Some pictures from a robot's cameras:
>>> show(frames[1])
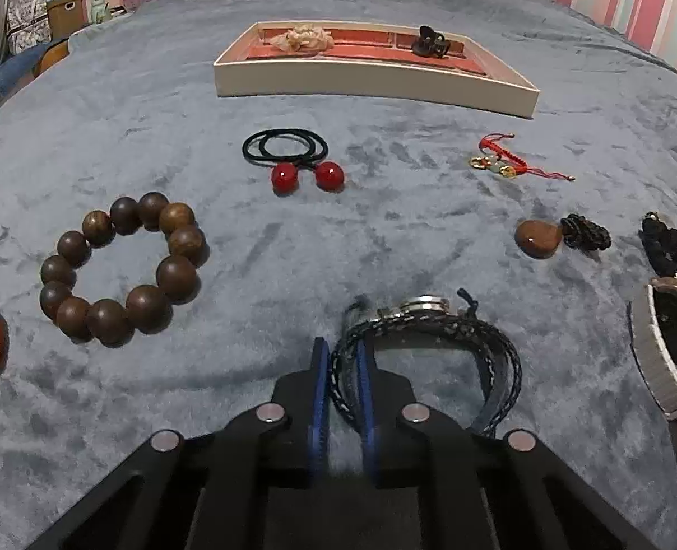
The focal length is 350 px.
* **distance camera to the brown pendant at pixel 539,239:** 164mm
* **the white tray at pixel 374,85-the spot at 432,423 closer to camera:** The spot at 432,423
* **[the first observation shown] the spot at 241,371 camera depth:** 123mm
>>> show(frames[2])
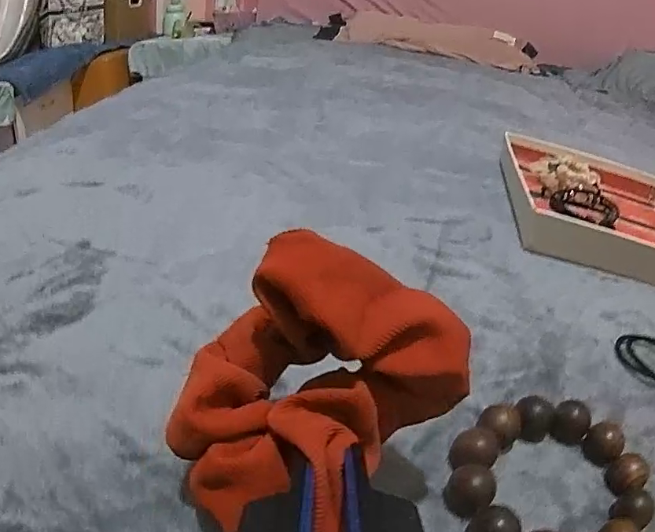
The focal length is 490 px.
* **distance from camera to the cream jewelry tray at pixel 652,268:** 316mm
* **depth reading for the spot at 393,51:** 1287mm
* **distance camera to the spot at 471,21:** 1645mm
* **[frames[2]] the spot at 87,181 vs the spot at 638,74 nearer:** The spot at 87,181
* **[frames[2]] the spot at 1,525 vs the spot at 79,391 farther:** The spot at 79,391
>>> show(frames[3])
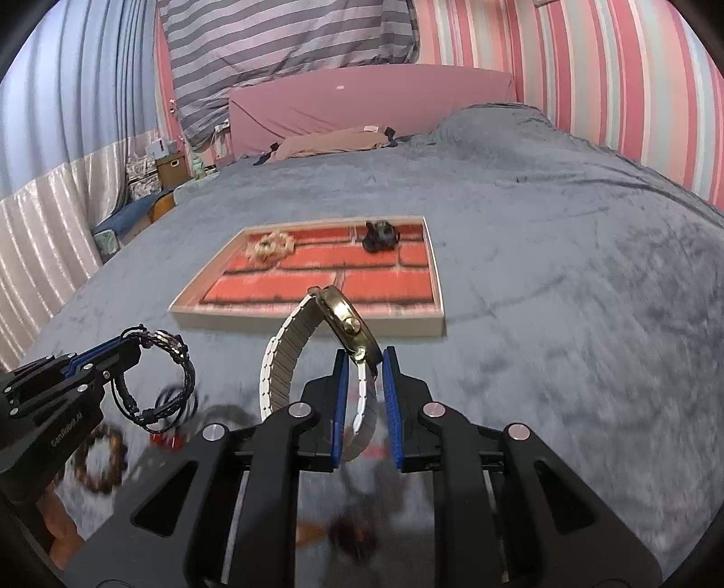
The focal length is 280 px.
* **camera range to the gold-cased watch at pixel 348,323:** 111mm
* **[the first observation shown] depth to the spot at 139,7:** 992mm
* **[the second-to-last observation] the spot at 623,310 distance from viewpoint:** 285mm
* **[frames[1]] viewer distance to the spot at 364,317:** 139mm
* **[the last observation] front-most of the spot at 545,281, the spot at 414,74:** The spot at 545,281
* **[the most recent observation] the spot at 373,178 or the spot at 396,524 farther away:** The spot at 373,178
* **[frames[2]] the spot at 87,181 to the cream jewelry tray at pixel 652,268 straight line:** 470mm
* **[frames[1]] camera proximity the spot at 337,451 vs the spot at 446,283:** The spot at 337,451
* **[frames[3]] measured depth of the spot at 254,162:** 1392mm
